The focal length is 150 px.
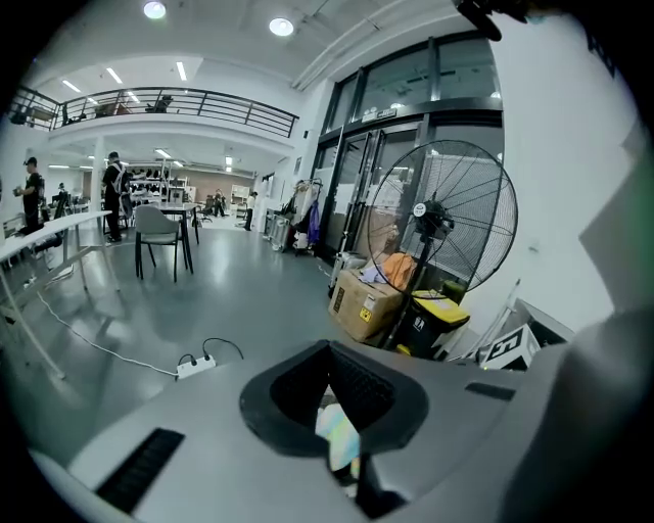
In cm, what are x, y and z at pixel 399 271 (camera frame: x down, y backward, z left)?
(6.1, -126.5, -65.8)

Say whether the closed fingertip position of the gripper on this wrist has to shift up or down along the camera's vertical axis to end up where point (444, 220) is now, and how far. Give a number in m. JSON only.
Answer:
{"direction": "up", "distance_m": 0.255}

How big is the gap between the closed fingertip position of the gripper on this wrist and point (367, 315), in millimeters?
1099

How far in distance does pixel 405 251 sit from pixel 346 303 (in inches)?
40.98

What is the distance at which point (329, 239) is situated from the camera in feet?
9.498

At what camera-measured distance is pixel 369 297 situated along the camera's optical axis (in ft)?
3.572

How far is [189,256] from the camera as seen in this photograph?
138.7 cm

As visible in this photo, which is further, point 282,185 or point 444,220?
point 282,185

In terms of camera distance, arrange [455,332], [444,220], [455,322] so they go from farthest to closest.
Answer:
[455,332] → [455,322] → [444,220]

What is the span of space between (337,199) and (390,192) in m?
1.080

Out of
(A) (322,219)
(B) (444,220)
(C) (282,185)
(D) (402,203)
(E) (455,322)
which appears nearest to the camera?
(B) (444,220)

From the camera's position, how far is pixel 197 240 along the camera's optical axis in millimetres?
2287

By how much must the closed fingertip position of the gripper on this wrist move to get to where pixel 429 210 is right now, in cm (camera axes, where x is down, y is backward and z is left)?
(-29.4, -48.4, -47.0)

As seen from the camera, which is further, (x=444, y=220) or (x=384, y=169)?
(x=384, y=169)

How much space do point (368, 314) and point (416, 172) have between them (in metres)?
1.670

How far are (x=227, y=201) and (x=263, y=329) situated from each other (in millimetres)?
5712

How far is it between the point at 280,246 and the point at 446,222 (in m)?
2.750

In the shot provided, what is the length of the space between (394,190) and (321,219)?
5.032 feet

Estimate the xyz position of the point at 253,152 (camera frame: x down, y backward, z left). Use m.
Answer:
(-3.301, -3.735, 2.055)

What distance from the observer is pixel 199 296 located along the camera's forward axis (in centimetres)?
119.9

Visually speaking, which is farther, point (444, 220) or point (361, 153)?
point (361, 153)

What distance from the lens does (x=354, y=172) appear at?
2.334 m

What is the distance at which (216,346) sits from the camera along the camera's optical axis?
0.822 meters

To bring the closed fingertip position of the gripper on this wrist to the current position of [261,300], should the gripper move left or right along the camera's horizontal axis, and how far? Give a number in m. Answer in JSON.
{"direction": "left", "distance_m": 0.616}

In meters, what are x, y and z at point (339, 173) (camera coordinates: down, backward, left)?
(-1.710, -2.630, -0.301)

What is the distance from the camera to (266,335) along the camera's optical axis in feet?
3.436

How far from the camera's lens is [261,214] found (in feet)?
13.549
